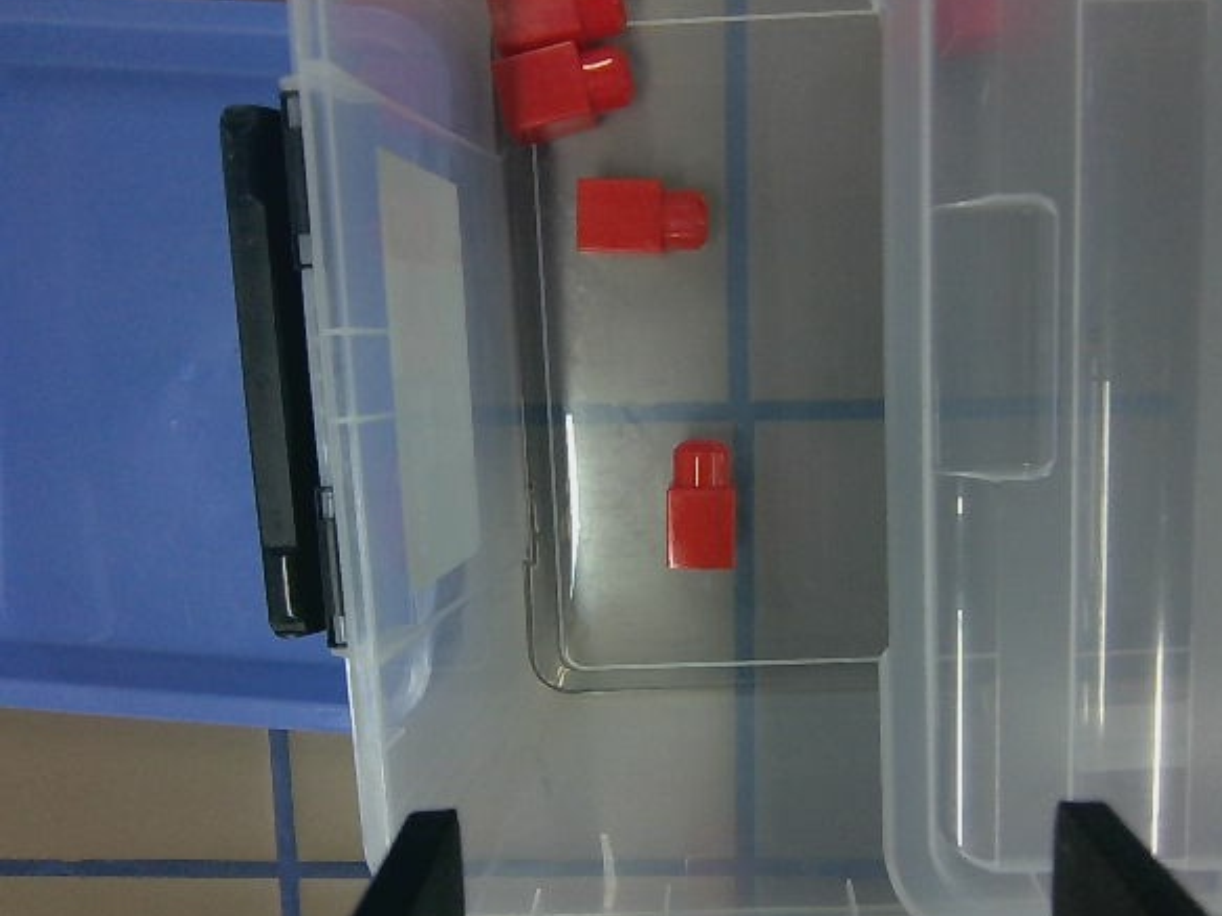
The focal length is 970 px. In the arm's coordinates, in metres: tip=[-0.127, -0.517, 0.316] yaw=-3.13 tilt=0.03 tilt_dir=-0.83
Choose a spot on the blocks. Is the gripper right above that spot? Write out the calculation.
Blocks: pixel (701, 504)
Going straight down, the gripper lands at: (719, 547)
Gap right in the image: about -0.008 m
Gap up in the image: about 0.019 m
Image right, in the arm's axes = (cos(yaw), sin(yaw)) = (cos(-3.13), sin(-3.13)) = (-1.000, -0.012)
Image up, in the arm's axes = (-sin(yaw), cos(yaw)) = (0.012, -1.000)
Move = gap right * image right + gap up * image up = -0.008 * (-1.000, -0.012) + 0.019 * (0.012, -1.000) = (0.008, -0.019) m
Target = tip + move = (-0.127, -0.517) + (0.008, -0.019) = (-0.119, -0.536) m
Length of the move = sqrt(0.008^2 + (-0.019)^2) = 0.021 m
Lined up (within 0.02 m)? 0.021 >= 0.02, so no
